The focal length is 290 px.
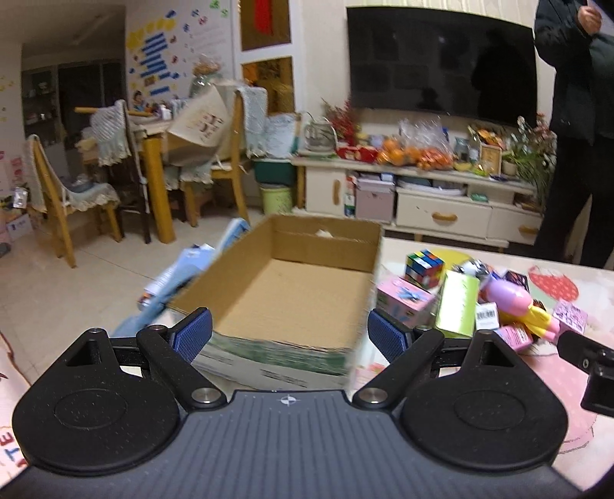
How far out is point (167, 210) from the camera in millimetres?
1580

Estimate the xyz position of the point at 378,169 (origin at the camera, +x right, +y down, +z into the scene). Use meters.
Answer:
(0.411, -0.341, 1.253)

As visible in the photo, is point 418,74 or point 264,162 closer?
point 418,74

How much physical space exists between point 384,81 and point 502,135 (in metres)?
0.70

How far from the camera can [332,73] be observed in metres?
1.43

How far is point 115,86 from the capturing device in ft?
10.07

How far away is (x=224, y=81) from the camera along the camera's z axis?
4.449ft

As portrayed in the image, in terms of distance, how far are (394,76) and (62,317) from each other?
6.732ft

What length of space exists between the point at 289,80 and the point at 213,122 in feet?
1.90

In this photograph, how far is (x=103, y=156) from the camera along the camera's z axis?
133.9 cm

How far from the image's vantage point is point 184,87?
2.01 meters

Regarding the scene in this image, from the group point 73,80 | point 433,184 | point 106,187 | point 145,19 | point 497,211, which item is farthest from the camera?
point 73,80

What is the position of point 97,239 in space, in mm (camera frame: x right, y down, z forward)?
(-1429, -18, 1740)

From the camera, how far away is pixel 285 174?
5.231 feet

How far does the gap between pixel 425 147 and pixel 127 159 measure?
5.222ft

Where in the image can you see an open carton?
(326, 238)

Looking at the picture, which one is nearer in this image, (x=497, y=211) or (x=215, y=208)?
(x=497, y=211)

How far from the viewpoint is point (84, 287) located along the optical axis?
119.3cm
